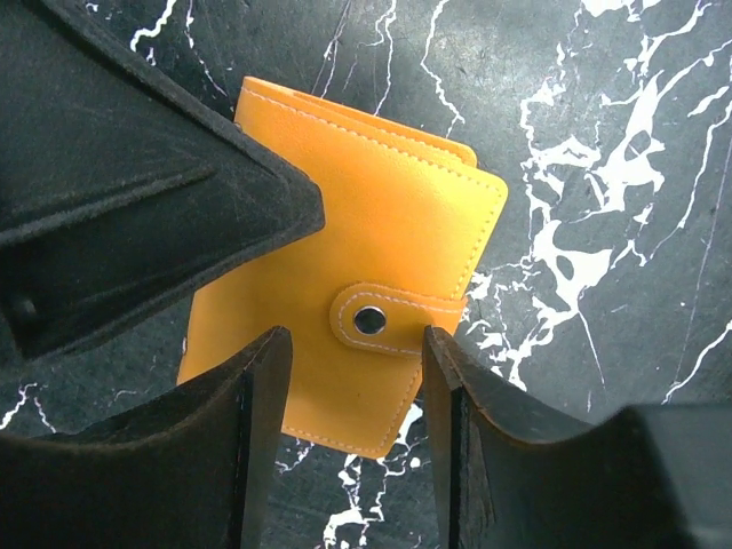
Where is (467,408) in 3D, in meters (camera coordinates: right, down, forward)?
(0.017, 0.023, 0.083)

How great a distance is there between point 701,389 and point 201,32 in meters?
0.21

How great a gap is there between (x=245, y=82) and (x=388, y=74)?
4.1 centimetres

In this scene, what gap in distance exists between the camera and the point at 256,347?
12.4 cm

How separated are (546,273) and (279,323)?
8.9cm

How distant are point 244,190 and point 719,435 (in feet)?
0.34

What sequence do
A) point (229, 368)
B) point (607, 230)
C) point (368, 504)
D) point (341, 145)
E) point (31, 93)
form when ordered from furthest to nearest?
point (368, 504)
point (607, 230)
point (341, 145)
point (229, 368)
point (31, 93)

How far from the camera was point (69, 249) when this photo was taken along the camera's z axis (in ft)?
0.31

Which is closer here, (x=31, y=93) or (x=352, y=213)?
(x=31, y=93)

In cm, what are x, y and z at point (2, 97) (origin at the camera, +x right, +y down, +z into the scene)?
(-6.0, -2.9, 8.3)

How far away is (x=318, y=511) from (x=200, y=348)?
3.70 inches

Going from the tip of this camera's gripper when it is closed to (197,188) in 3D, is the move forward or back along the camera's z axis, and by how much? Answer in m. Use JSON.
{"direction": "back", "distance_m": 0.040}

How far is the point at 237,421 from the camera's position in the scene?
9.1 cm

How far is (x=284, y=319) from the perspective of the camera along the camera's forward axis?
15.2cm

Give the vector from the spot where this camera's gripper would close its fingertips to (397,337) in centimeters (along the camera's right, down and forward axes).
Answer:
(1.3, 0.0, 0.3)

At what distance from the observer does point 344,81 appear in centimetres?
14.6

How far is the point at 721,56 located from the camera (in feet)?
0.46

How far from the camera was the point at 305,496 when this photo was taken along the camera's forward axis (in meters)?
0.20

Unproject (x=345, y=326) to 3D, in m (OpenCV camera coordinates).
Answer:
(-0.006, 0.016, 0.150)

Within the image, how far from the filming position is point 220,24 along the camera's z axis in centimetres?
14.2

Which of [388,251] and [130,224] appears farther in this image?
[388,251]

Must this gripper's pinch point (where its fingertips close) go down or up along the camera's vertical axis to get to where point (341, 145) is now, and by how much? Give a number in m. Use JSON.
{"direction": "up", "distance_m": 0.054}

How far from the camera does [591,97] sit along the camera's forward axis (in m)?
0.14

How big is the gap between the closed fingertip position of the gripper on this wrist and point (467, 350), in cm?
4.8

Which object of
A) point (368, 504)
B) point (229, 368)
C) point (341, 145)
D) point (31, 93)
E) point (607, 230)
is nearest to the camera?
point (31, 93)

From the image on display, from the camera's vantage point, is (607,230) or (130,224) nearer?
(130,224)

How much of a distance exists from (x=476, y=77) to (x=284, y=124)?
0.06m
